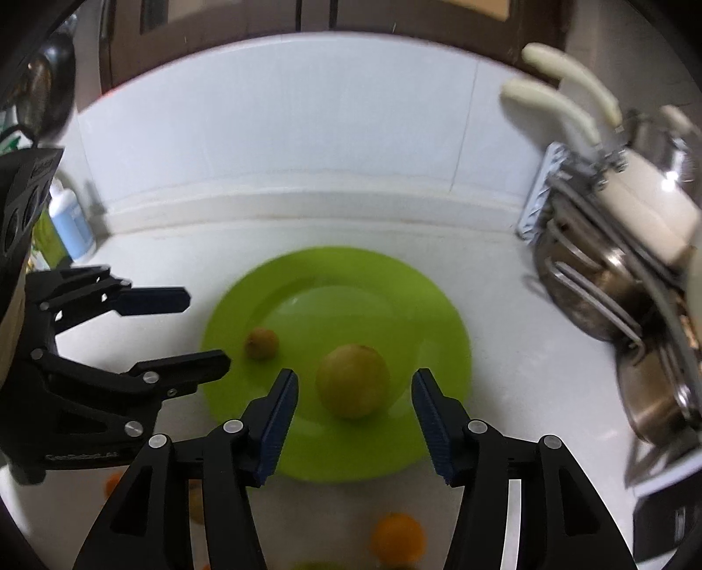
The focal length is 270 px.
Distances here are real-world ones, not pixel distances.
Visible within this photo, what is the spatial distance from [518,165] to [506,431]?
0.343m

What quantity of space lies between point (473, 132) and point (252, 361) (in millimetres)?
360

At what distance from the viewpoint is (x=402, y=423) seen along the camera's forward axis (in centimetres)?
17.2

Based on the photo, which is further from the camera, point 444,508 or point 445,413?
point 444,508

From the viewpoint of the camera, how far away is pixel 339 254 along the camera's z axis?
0.904 ft

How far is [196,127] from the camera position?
0.251 m

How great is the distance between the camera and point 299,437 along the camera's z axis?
163mm

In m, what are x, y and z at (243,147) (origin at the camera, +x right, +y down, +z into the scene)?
(-0.145, -0.198, 0.284)

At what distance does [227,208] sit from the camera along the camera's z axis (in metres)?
0.335

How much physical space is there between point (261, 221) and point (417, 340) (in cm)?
26.4

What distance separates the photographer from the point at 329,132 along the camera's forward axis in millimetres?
281

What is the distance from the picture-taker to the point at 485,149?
29.0 cm

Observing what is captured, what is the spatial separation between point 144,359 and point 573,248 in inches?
17.86

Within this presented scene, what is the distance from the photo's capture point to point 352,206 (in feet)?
1.133

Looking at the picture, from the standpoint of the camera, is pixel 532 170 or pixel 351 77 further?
pixel 532 170

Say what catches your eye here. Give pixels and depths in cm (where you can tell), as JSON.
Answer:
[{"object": "plate", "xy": [395, 298], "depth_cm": 25.5}, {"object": "pale blue bottle", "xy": [70, 219]}, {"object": "kiwi", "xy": [262, 343], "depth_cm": 19.3}, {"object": "yellow-green fruit", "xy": [352, 380], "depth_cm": 15.8}]

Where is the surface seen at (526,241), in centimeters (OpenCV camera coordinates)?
(27.1, -9.5, 36.1)
